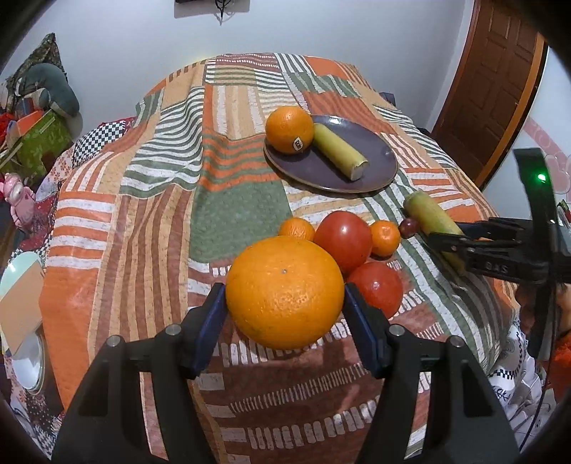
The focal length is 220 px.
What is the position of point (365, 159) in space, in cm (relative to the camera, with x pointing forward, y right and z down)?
(25.1, 9.8, -8.8)

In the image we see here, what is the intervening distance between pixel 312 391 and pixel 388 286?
0.294ft

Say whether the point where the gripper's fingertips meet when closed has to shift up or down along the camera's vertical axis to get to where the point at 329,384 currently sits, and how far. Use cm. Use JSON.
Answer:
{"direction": "down", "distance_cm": 6.8}

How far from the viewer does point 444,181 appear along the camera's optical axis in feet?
0.993

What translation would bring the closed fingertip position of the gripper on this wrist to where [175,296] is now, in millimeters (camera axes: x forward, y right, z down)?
(20, -87, 17)

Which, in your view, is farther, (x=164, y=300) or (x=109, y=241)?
(x=109, y=241)

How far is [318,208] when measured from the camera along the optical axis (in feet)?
0.773

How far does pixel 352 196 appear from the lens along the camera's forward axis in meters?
0.251

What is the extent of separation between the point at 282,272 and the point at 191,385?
4.25 inches

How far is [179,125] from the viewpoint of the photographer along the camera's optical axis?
0.342 metres

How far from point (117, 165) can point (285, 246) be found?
0.905 ft

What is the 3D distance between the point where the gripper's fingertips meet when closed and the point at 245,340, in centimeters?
5.3

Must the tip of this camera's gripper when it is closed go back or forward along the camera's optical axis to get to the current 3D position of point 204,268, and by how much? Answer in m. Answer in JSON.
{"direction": "forward", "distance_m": 0.048}

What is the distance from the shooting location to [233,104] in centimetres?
37.2

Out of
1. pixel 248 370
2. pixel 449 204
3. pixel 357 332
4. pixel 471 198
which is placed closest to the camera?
pixel 357 332

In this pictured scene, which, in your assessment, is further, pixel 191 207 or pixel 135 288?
pixel 191 207

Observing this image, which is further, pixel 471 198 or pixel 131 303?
pixel 471 198

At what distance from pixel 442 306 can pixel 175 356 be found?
20.6 centimetres

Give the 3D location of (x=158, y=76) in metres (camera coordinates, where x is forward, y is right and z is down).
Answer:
(0.881, -0.740, -0.893)

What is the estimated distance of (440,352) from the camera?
5.7 cm

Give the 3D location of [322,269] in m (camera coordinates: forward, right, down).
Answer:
(0.104, 0.017, 0.019)

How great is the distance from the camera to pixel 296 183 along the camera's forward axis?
0.853 feet

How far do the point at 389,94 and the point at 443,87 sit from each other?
934 millimetres

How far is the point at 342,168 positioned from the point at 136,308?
0.275m

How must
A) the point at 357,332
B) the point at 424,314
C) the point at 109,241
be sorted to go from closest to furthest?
the point at 357,332
the point at 424,314
the point at 109,241

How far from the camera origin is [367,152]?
1.015 ft

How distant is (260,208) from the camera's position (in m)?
0.233
